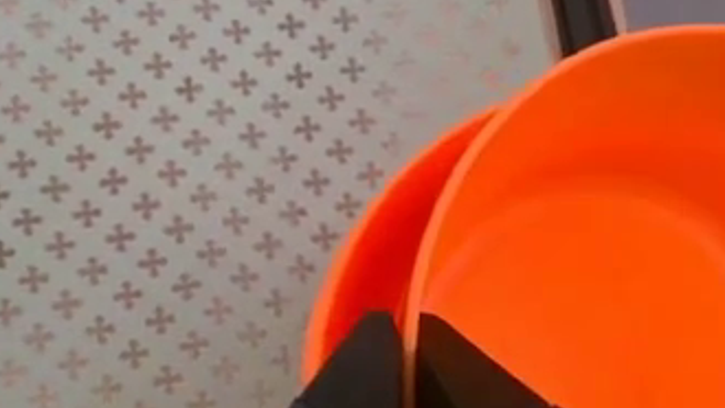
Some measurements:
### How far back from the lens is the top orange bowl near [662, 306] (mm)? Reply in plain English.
The top orange bowl near [662, 306] has a depth from the camera of 156 millimetres.

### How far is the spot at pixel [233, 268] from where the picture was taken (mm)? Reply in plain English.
The z-distance from the camera to the spot at pixel [233, 268] is 194 millimetres.

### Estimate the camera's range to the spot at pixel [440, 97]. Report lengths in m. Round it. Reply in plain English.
From the lens, the spot at pixel [440, 97] is about 0.21 metres away.

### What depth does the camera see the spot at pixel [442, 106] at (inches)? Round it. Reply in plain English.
Seen from the camera, the spot at pixel [442, 106] lies at a depth of 8 inches.

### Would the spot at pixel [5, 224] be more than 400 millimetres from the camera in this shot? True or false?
False

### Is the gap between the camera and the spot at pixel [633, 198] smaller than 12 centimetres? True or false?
False

